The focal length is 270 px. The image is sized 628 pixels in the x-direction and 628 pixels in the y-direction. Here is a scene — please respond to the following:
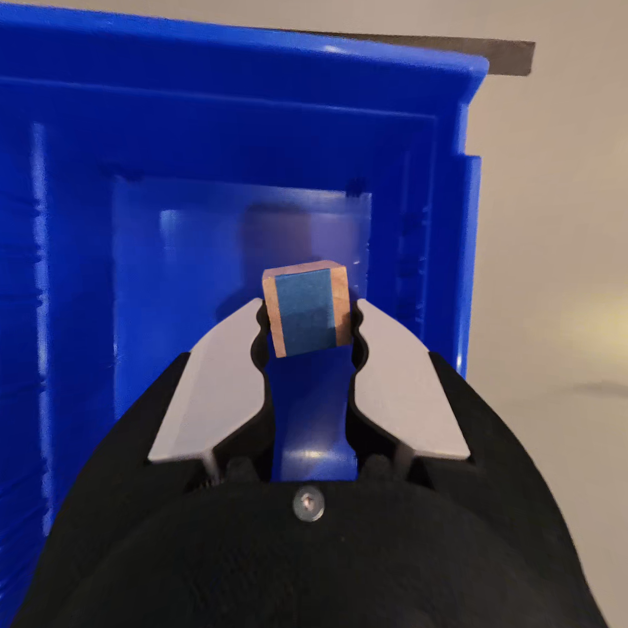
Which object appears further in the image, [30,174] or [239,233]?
[239,233]

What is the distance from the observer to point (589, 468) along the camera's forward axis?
0.755 feet

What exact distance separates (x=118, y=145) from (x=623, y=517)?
0.478m

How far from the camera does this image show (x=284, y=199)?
0.640ft

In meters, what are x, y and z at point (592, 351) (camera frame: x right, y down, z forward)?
(0.229, 0.031, 0.223)

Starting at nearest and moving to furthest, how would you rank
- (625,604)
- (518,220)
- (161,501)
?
1. (161,501)
2. (518,220)
3. (625,604)

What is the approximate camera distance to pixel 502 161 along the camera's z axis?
208 mm

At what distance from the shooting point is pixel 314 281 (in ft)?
0.392

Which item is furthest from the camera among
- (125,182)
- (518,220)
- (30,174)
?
(518,220)

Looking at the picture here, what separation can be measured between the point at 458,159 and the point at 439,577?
13.1 centimetres

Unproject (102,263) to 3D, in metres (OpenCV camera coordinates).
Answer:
(-0.142, -0.034, 0.180)

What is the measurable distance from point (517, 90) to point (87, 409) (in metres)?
0.380

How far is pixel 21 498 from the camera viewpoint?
0.136m

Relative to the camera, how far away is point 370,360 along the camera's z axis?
8.9 centimetres

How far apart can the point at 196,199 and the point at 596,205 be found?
1.011ft

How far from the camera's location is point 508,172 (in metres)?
0.209

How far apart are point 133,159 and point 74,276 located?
0.262 feet

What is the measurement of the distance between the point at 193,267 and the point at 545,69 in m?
0.303

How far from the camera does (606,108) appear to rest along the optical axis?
0.692ft

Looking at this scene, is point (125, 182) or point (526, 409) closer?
point (125, 182)

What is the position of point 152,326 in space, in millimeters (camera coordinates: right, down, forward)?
(-117, 9, 194)

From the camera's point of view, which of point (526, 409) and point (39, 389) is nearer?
point (39, 389)

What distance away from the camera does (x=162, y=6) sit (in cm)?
18.5
